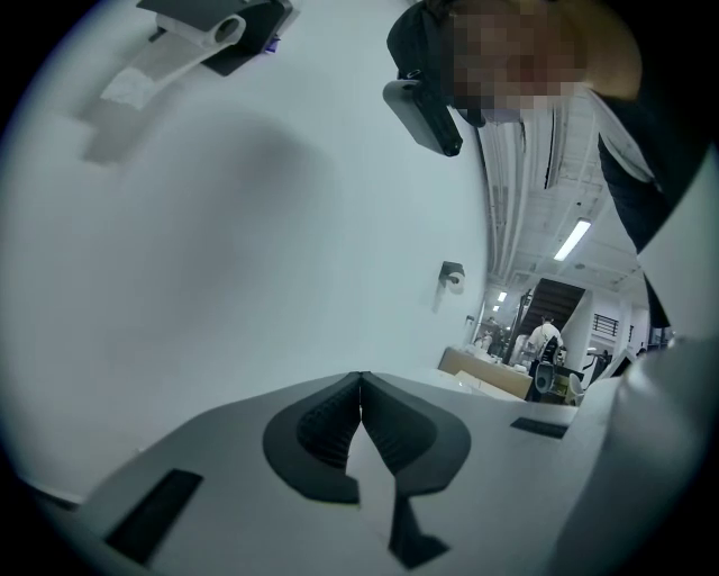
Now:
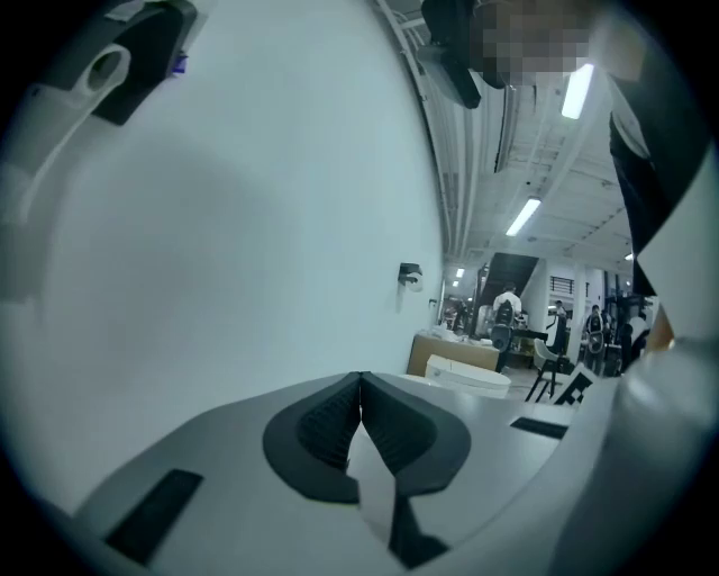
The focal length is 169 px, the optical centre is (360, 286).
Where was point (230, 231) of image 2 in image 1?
[299, 172]
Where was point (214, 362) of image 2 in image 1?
[253, 280]
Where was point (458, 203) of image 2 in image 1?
[507, 219]
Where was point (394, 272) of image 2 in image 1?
[436, 270]
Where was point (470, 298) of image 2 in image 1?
[508, 327]
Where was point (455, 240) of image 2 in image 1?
[500, 259]
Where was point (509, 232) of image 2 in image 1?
[557, 256]
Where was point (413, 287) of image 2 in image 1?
[454, 288]
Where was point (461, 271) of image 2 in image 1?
[503, 295]
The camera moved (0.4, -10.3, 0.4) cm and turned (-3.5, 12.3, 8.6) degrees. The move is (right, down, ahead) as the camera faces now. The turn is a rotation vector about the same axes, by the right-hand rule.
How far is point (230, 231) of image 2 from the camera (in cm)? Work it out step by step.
Match in image 1: (299, 172)
Lens distortion: too large to triangulate
Depth ≈ 19.6 cm
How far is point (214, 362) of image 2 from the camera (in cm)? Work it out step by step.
Match in image 1: (253, 280)
Lens distortion: too large to triangulate
Depth ≈ 18.6 cm
